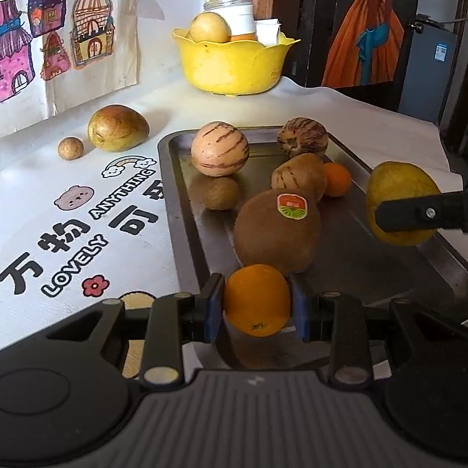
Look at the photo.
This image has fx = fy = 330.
The answer for where the round orange seen at (256, 305) is vertically in the image relative to the yellow bowl seen at (242, 66) is down.
To reach the round orange seen at (256, 305), the metal tray seen at (354, 263) would have to move horizontally in the image, toward the left.
Since the metal tray seen at (354, 263) won't move, the small brown ball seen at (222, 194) must go to the right in the image to meet it.
The way the yellow bowl seen at (242, 66) must go, vertically in the frame, to land at the small brown ball is down.
Which way the metal tray seen at (354, 263) moves to reach the yellow bowl seen at (242, 66), left or right in the image: left.
The way the metal tray seen at (354, 263) must go, vertically in the frame, to land at the yellow bowl seen at (242, 66) is up.
